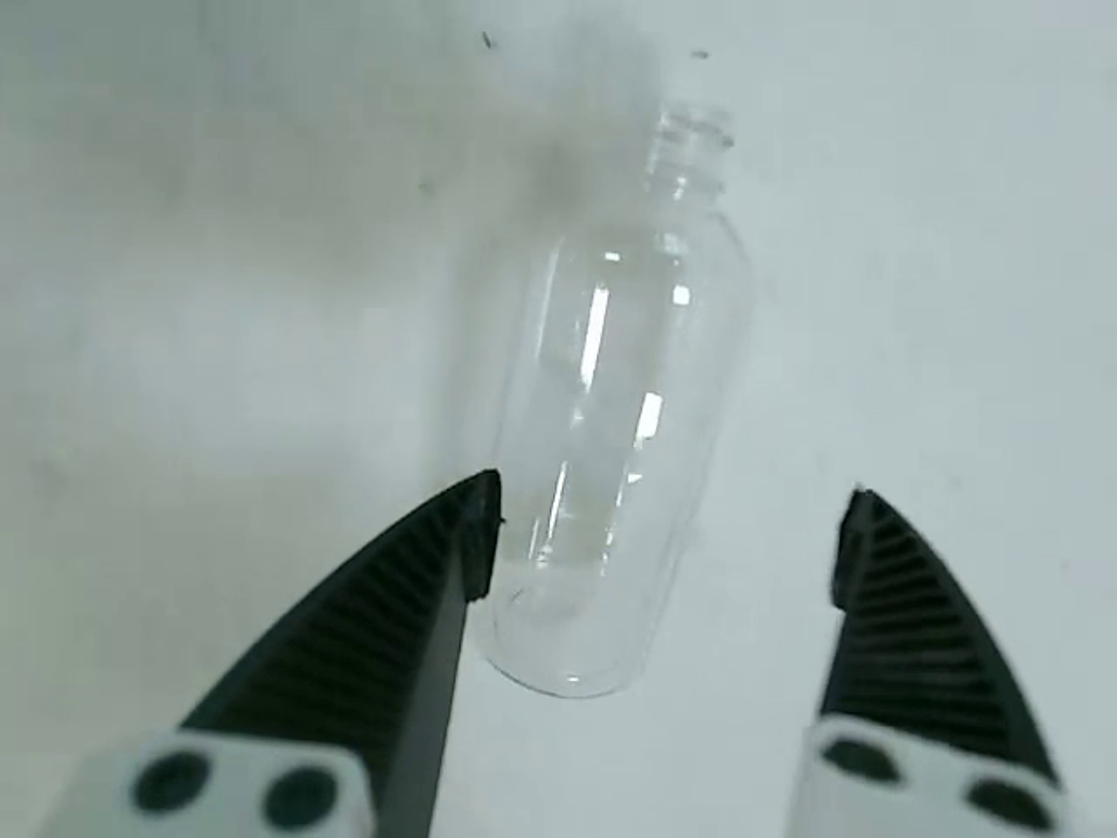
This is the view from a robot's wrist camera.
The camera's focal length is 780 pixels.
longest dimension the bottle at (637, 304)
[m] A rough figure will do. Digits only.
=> 0.15
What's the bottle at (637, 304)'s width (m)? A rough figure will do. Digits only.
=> 0.05
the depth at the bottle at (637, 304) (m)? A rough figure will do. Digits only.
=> 0.17
